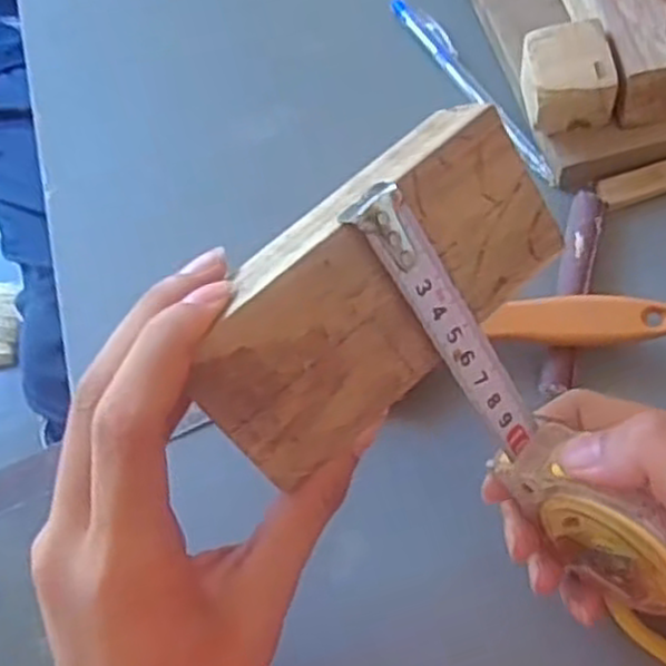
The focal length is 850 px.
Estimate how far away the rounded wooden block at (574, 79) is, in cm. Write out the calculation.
Endpoints: (568, 22), (568, 132)
Physical size: about 5.2 cm
Size in pixels = 132 - 22 = 110 px
Depth = focal length * physical size / size in pixels = 850 * 5.2 / 110 = 40.2 cm
